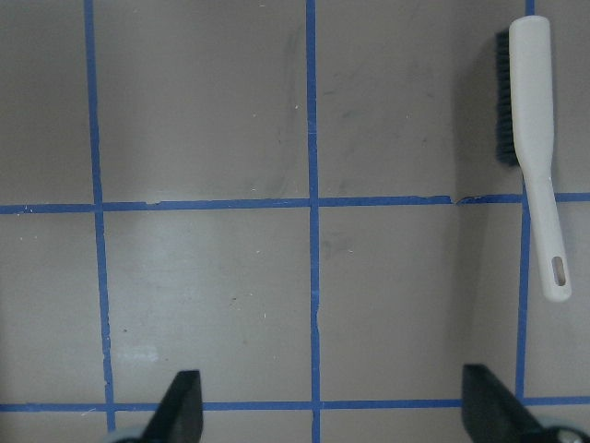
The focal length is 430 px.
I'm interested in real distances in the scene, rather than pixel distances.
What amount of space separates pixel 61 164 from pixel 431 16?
438mm

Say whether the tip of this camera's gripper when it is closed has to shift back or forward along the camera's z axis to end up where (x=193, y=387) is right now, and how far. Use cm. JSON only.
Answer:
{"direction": "back", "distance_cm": 2.6}

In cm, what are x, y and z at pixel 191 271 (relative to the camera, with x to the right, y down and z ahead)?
(-12.0, 5.6, 49.0)

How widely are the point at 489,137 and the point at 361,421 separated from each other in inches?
14.00

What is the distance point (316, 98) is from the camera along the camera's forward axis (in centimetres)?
46.7

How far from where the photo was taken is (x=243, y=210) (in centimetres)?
48.2

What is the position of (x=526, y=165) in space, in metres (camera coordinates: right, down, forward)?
(0.226, -0.056, 0.419)

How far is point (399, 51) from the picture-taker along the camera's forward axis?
18.12 inches

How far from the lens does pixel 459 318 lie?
1.610 ft

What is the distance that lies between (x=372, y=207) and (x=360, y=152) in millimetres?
62

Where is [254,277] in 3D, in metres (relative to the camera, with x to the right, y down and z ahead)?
(-0.047, 0.062, 0.489)

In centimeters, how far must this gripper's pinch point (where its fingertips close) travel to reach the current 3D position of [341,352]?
35.1

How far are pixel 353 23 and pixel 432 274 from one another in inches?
11.38

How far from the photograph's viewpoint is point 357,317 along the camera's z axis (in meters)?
0.49

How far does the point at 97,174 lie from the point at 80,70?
0.12m

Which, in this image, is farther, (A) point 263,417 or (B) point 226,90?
(A) point 263,417

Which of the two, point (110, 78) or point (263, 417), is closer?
point (110, 78)

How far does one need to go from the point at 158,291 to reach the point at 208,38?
28.7 cm

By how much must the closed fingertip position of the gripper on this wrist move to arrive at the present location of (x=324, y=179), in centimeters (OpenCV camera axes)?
(2.0, -10.6, 31.6)

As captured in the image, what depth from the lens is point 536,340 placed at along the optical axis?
49.1cm

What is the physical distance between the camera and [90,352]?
19.77 inches

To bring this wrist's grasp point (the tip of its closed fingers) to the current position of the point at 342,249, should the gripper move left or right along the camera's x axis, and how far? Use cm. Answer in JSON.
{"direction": "right", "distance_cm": 4.0}

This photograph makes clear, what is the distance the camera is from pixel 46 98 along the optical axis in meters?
0.47

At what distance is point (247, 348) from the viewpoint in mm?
498
